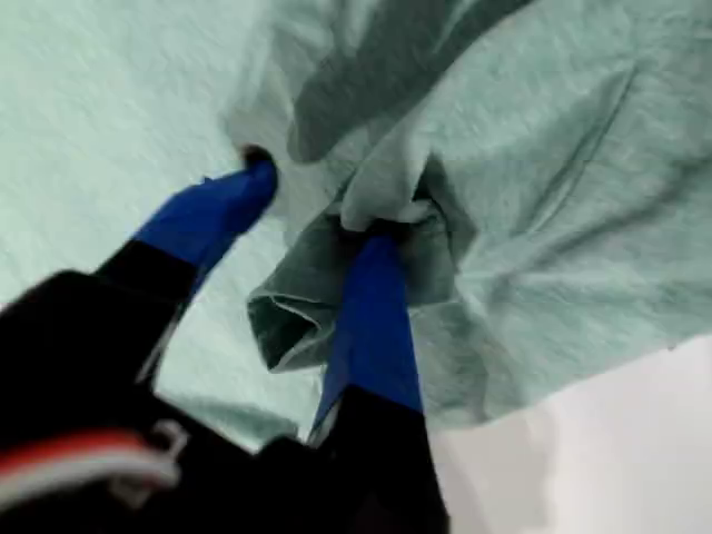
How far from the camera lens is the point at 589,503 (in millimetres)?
209

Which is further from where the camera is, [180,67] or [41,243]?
[41,243]

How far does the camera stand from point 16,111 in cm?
20.2

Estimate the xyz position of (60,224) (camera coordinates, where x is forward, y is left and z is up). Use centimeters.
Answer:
(22.7, 12.0, 1.8)

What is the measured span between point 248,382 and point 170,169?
9.8cm

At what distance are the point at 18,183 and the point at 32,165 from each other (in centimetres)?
1.4

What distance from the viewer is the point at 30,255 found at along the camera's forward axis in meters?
0.24

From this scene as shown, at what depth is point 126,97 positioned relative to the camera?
0.18 metres

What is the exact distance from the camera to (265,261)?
0.667ft

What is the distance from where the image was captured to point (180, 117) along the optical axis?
7.13 inches

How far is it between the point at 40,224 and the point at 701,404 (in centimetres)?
25.3

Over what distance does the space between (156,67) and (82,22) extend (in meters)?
0.03

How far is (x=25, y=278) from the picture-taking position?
254mm

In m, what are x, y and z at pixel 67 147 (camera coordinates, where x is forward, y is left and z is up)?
(0.204, 0.106, 0.044)

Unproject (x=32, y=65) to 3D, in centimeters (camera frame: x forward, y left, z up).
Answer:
(19.0, 11.0, 7.0)

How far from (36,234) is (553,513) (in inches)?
9.51

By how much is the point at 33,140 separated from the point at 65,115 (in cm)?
2.1

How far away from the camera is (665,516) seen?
19.8cm

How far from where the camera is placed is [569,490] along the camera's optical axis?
8.25 inches
